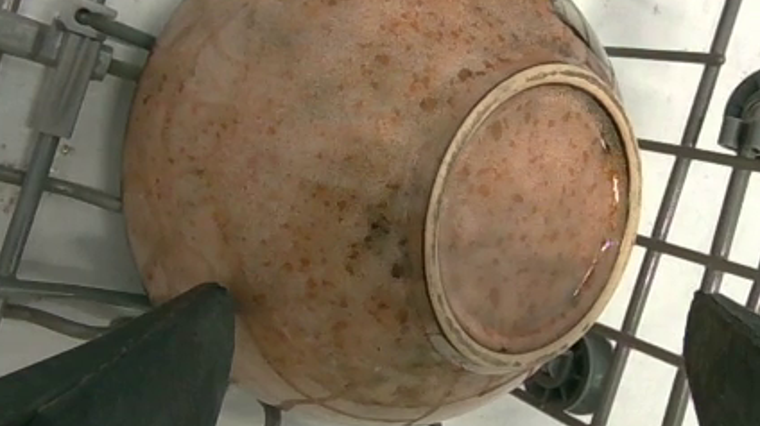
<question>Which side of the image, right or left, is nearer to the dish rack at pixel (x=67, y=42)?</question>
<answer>left</answer>
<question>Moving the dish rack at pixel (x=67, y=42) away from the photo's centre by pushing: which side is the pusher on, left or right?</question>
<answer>right</answer>
